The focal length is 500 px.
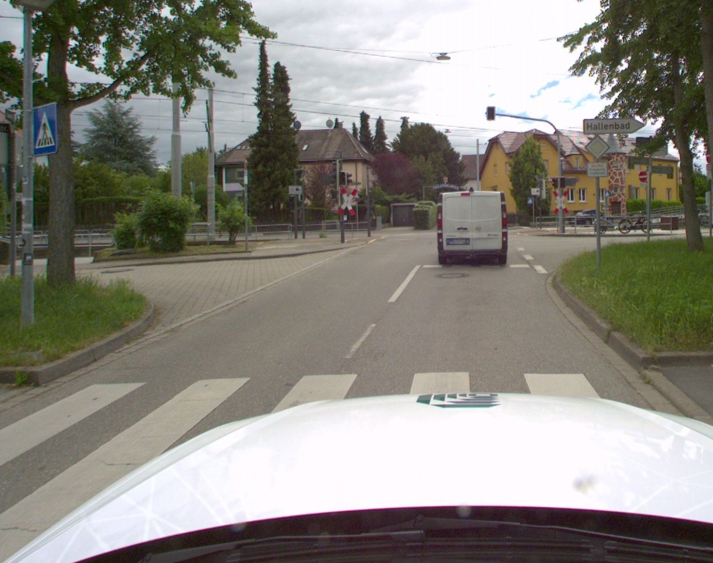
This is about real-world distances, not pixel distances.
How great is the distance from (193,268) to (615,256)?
38.4 ft

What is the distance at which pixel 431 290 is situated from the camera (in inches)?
362

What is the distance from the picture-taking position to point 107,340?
6.61m

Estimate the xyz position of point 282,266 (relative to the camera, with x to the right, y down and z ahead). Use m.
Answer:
(-1.92, -0.47, 14.74)

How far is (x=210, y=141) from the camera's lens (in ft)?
104

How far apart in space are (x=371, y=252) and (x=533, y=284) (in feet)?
30.2

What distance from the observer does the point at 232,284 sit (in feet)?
38.6

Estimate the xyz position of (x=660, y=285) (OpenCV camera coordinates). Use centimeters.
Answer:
(396, 9, 594)

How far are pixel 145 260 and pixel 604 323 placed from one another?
54.8ft

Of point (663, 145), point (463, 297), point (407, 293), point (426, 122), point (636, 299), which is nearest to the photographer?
point (636, 299)

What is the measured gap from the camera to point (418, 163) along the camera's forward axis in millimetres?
57425

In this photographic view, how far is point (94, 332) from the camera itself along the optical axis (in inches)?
264

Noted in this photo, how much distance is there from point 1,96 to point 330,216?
134 feet

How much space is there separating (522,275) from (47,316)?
26.9ft

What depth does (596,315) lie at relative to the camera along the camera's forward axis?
589 centimetres

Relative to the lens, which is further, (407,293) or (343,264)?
(343,264)

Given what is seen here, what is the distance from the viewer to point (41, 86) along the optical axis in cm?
886

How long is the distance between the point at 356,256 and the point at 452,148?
50.7 m

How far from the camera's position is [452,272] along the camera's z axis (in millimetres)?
11323

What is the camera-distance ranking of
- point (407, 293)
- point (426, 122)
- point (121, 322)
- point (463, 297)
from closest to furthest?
point (121, 322), point (463, 297), point (407, 293), point (426, 122)

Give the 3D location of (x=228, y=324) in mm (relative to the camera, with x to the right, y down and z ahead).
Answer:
(-1680, 547, 7562)

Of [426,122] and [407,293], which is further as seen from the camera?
[426,122]

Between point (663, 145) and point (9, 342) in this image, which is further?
point (663, 145)
